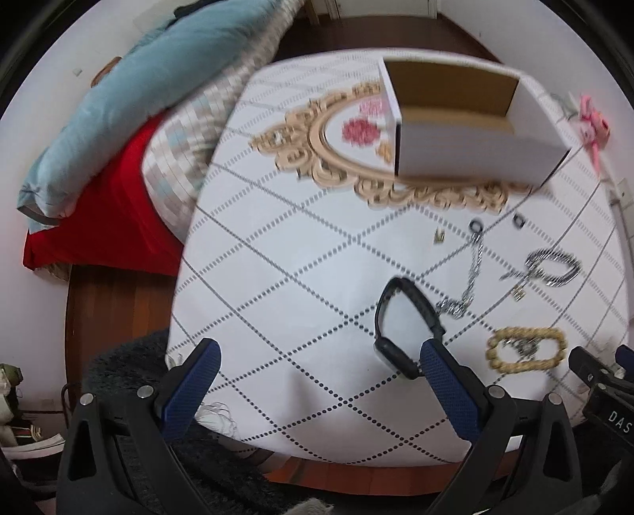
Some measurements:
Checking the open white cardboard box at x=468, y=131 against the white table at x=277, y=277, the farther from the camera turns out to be the white table.
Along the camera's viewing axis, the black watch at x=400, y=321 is 18.1 cm out.
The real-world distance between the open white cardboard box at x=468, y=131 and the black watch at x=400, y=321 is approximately 16.2 cm.
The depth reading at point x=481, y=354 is 15.7 cm.
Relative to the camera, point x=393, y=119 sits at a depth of 16.0 cm.
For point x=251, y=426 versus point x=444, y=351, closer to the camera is point x=444, y=351.
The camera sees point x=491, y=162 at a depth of 16.6 cm.
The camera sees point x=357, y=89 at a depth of 26.1 cm.
